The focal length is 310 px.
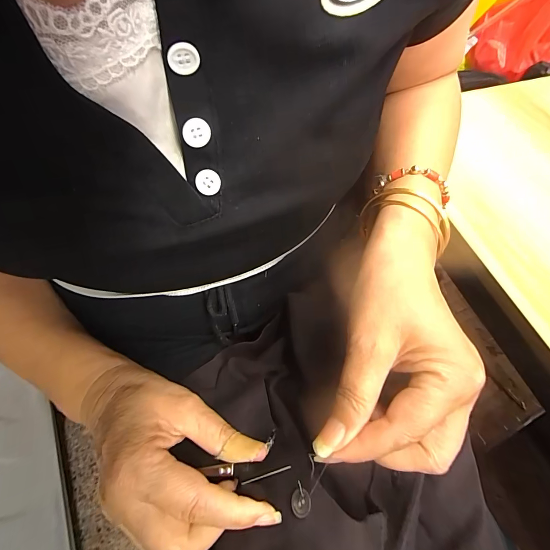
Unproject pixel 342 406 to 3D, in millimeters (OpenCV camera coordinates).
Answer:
(36, 69, 164)

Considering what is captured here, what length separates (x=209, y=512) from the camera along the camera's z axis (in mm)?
166

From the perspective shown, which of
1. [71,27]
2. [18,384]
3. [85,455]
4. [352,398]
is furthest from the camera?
[85,455]

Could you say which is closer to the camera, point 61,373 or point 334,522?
point 334,522

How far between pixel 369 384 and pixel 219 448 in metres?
0.102

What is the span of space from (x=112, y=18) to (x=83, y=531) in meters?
0.998

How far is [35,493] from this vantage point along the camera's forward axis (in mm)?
525

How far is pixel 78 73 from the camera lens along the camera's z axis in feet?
0.367

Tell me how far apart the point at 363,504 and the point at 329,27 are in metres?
0.263

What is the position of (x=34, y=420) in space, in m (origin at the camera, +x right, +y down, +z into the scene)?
(-0.459, 0.277, 0.598)

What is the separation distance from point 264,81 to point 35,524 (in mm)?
708

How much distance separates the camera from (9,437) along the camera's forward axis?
529mm

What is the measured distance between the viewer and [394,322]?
15.9 centimetres

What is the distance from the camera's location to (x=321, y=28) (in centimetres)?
12.8

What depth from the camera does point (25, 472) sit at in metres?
0.531

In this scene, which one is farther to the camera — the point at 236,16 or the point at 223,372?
the point at 223,372

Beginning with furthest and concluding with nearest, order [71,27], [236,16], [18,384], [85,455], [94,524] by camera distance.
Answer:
1. [85,455]
2. [94,524]
3. [18,384]
4. [236,16]
5. [71,27]

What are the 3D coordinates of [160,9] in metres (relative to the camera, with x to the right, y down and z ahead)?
(-0.042, -0.096, 0.113)

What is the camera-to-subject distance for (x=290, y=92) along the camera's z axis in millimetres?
143

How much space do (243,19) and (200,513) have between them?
232 mm

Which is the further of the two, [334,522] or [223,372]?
[223,372]

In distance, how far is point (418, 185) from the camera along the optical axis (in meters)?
0.212

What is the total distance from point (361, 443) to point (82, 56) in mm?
198
